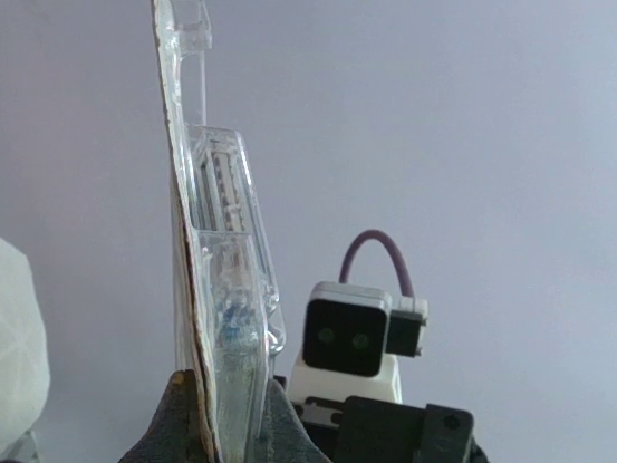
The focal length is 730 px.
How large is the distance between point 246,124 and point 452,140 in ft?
0.738

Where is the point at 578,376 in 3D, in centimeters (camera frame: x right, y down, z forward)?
(30.9, 16.9, 85.9)

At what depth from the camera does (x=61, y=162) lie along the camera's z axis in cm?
74.4

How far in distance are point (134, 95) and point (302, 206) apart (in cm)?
21.2

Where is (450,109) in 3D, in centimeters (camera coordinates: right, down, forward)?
(14.9, -12.9, 81.4)

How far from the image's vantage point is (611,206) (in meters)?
0.852

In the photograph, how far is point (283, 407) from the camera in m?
0.118

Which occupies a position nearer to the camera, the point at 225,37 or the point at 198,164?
the point at 198,164

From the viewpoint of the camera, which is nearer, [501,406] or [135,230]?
[135,230]

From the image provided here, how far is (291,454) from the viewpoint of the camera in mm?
97

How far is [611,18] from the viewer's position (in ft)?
2.752

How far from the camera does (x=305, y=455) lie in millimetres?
97

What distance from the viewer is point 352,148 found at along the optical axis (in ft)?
2.616

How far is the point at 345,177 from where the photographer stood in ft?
2.619

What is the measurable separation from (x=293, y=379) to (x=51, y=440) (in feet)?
1.635

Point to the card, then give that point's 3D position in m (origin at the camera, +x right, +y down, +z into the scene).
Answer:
[201,193], at (-0.018, -0.006, 0.123)

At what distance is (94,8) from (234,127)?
7.34 inches
